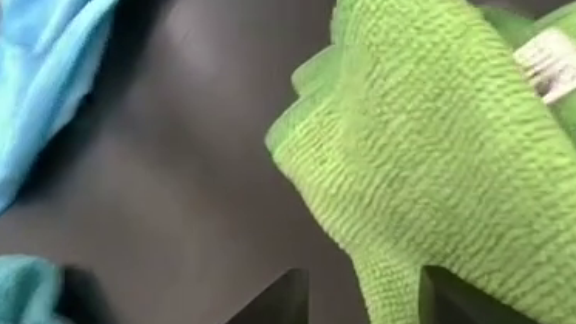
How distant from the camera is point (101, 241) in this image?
11.30 inches

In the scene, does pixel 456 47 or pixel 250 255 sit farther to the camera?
pixel 250 255

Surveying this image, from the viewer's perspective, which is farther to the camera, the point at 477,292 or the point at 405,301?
the point at 405,301

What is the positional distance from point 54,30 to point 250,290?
264 millimetres

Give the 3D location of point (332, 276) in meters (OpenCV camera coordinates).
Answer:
(0.016, 0.042, 0.178)

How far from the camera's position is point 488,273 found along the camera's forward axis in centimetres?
9.5

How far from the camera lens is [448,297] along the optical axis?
83mm

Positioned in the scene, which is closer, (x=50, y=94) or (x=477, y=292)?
(x=477, y=292)

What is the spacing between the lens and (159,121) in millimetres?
292

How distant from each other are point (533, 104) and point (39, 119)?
0.33 meters

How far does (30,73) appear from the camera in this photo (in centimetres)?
35.7

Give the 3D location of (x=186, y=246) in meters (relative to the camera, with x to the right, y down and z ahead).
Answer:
(-0.048, 0.041, 0.237)

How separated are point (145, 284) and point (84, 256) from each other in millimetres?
67

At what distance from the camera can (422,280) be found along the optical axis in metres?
0.10

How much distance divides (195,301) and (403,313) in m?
0.13

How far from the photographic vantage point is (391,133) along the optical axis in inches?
4.37

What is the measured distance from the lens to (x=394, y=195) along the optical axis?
110 mm

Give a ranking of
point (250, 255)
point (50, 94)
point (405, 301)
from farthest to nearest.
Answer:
point (50, 94) → point (250, 255) → point (405, 301)

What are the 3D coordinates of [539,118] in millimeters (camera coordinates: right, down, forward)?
(47, -8, 92)

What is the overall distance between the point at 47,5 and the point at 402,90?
1.303ft

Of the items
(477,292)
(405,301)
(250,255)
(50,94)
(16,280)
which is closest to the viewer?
(477,292)

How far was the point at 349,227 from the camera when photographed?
0.390 ft

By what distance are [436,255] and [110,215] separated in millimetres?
229
